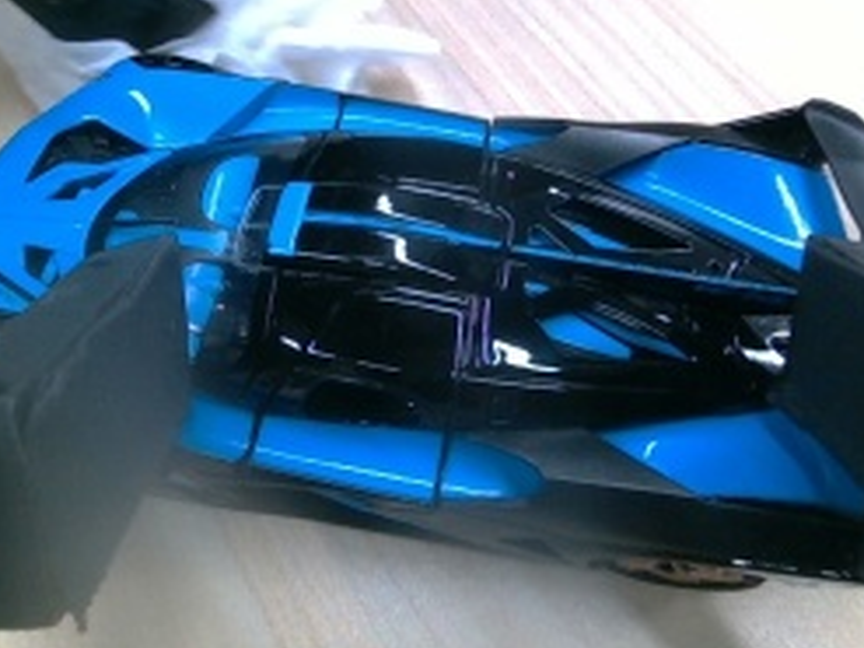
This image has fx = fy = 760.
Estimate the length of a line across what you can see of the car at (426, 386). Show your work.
Physical span ≈ 6.2 cm
Edges: (416, 534), (445, 115)
Apparent span = sqrt((445 - 416)^2 + (534 - 115)^2) = 420 px
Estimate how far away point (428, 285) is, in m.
0.099
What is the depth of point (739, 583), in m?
0.104
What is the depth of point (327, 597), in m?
0.109
